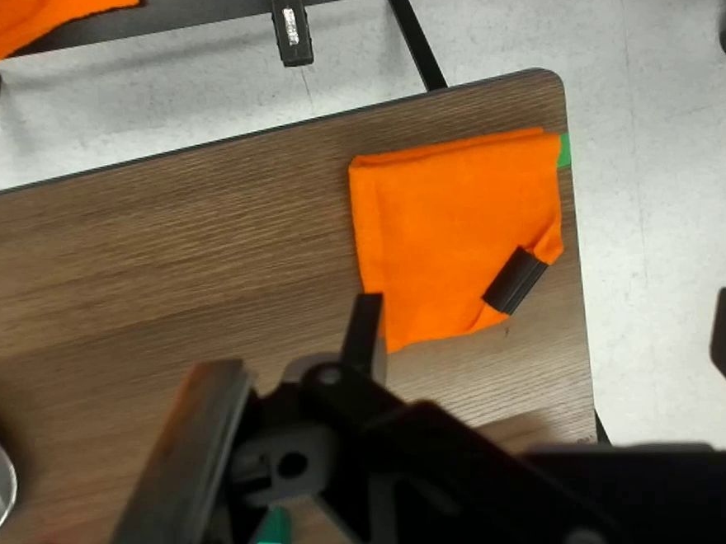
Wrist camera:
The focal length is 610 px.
**With the gripper opened to 31 centimetres, will the cloth near (456, 232) fit between the fingers? Answer in JSON.**
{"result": true}

**Quick check: how far is the table near (188, 240) from the cloth near (456, 232) (centimeters)? No need to be exact. Answer in JSON.**
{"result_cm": 18}

